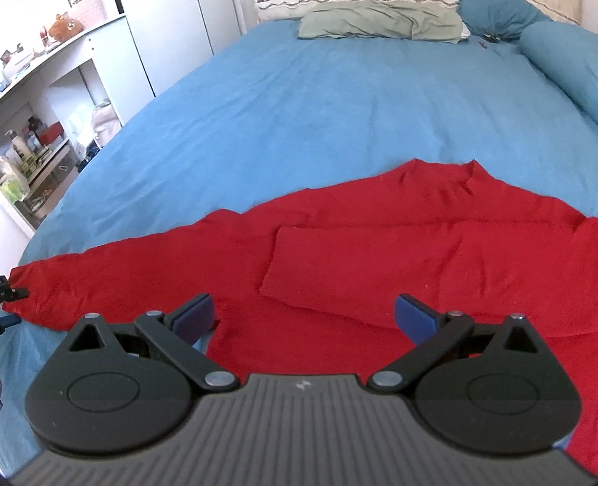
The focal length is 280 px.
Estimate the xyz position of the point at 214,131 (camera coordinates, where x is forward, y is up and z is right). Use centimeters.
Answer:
(47.8, 20.4, -15.6)

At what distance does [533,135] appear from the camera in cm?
38.2

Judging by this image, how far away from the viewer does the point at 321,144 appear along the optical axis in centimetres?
41.0

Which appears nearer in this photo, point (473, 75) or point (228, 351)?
point (228, 351)

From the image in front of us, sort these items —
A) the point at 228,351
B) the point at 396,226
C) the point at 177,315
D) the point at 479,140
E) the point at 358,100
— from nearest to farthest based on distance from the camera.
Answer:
the point at 177,315, the point at 228,351, the point at 396,226, the point at 479,140, the point at 358,100

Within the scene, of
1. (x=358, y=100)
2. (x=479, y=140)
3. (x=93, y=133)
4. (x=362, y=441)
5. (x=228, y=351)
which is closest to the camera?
(x=362, y=441)

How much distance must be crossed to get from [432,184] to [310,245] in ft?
0.573

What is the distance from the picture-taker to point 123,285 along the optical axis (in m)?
0.267

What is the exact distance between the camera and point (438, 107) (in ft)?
1.527

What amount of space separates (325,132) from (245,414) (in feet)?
1.449

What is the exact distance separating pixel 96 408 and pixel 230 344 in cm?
18.6

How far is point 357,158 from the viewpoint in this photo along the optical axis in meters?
0.377

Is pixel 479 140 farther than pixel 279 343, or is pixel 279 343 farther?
pixel 479 140

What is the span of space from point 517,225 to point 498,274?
83 mm

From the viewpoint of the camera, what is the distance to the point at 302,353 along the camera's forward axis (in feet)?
0.688

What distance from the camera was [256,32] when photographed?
1.016 meters

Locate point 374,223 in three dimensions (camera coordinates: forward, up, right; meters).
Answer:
(0.287, 0.020, 0.078)

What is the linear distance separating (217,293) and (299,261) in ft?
0.268

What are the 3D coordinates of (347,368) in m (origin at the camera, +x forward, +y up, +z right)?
(0.198, -0.096, 0.037)

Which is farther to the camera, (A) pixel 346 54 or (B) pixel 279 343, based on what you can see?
(A) pixel 346 54

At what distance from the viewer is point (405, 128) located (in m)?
0.419

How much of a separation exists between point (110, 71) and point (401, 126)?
81.0cm

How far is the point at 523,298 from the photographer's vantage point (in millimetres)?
203
